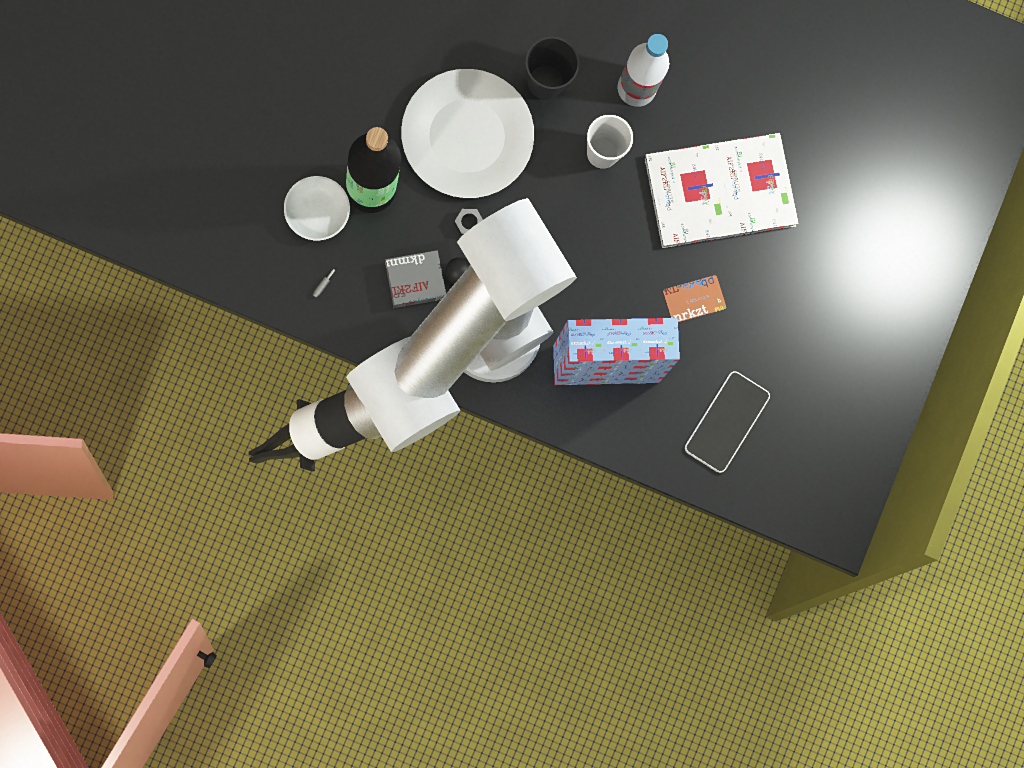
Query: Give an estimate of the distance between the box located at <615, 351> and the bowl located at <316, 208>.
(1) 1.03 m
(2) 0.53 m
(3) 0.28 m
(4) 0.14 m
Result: 2
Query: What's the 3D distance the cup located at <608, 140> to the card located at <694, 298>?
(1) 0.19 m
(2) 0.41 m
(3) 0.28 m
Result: 3
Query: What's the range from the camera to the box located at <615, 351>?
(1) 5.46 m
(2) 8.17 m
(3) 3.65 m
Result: 3
